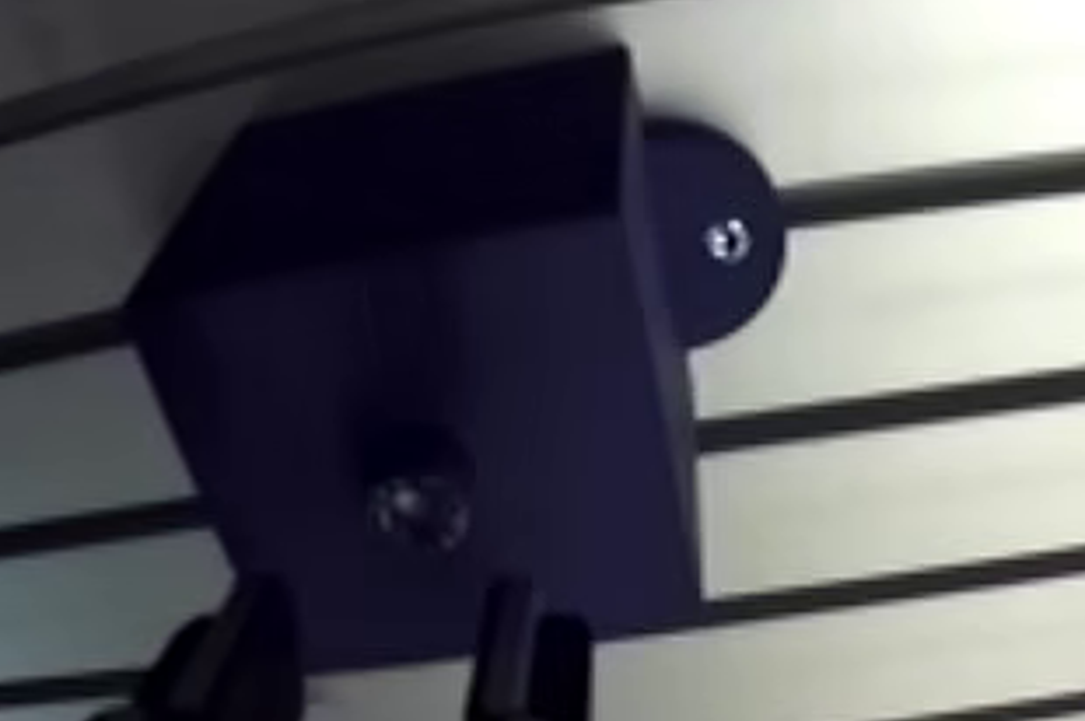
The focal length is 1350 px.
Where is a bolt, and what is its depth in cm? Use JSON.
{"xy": [729, 236], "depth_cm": 24.0}
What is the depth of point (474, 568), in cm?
21.2
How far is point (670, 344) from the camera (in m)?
0.213
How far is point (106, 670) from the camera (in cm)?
32.8
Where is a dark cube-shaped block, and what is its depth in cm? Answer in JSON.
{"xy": [393, 302], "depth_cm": 18.4}
